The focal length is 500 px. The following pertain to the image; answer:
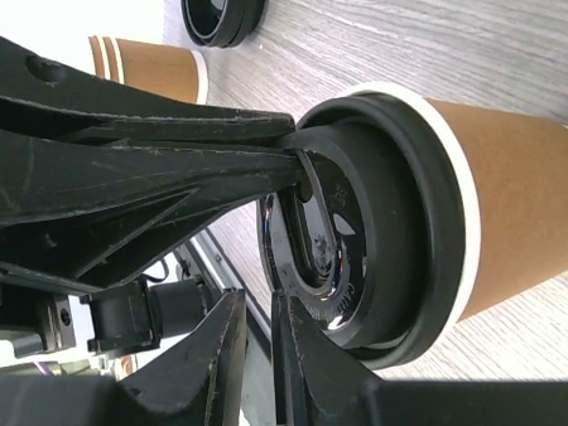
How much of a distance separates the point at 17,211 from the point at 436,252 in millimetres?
98

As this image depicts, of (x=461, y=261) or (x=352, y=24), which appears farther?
(x=352, y=24)

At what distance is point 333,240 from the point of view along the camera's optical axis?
5.76 inches

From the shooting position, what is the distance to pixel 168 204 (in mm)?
144

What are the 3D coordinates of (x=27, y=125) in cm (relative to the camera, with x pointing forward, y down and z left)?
(11.3, -2.0, 5.9)

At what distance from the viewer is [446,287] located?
129mm

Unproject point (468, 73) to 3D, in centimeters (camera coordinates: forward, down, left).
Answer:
(23.4, -6.4, -8.5)

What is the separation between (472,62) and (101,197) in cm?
18.6

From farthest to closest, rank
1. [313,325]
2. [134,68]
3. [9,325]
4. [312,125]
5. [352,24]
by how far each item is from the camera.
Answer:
1. [134,68]
2. [352,24]
3. [312,125]
4. [9,325]
5. [313,325]

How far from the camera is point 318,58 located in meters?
0.337

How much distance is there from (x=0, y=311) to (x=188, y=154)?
0.070 meters

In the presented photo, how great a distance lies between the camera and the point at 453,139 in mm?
130

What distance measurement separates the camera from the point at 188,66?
50.0cm

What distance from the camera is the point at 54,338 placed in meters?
0.148

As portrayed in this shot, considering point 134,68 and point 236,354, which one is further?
point 134,68

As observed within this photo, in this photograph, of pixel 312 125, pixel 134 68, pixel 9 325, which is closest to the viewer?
pixel 9 325

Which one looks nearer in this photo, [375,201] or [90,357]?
[375,201]

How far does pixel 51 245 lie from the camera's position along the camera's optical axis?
0.133 metres

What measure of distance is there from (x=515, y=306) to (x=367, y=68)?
0.156 m

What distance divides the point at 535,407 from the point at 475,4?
0.761 ft

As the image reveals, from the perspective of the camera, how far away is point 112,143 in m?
0.125

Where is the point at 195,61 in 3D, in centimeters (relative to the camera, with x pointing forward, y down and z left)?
(50.6, -15.3, 9.0)

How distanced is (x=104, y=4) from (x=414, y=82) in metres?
0.525
